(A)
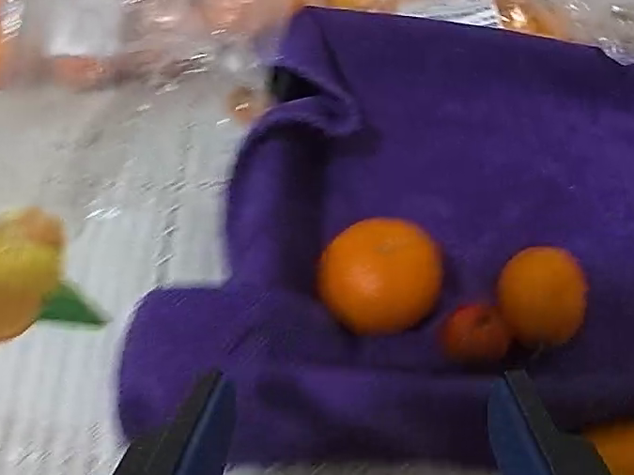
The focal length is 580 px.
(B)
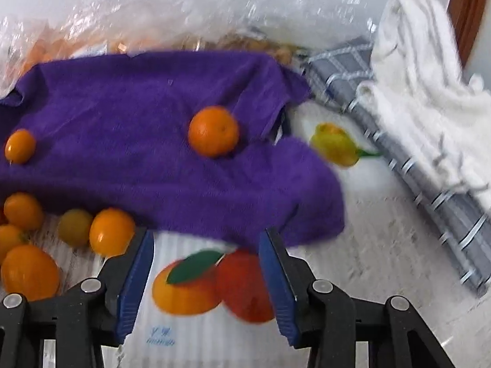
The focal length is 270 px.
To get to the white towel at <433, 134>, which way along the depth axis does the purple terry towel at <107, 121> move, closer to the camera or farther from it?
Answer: closer
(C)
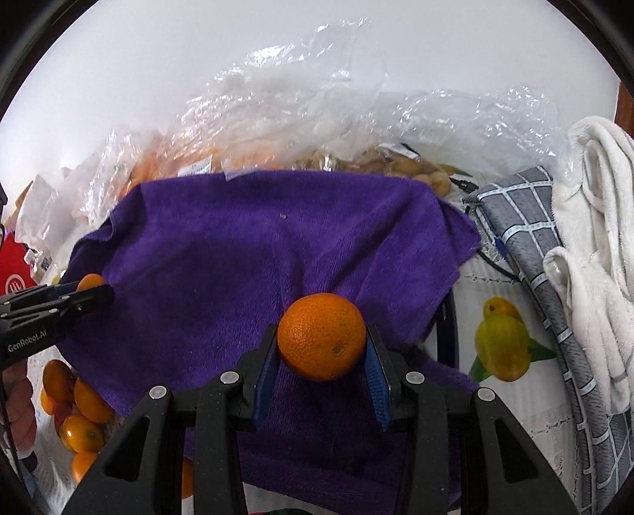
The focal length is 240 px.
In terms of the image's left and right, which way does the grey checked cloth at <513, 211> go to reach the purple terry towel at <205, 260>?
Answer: left
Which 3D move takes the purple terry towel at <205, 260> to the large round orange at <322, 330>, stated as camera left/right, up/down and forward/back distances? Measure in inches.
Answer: right 3.7 inches, down 1.3 inches, back 3.2 inches
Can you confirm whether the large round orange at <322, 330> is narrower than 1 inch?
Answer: no
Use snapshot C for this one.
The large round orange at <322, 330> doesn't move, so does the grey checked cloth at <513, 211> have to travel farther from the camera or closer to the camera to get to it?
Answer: closer
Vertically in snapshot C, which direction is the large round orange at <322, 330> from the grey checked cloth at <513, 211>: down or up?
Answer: down
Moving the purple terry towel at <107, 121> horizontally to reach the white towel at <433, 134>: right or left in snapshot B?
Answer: right
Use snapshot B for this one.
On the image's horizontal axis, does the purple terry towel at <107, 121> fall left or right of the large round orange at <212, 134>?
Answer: left
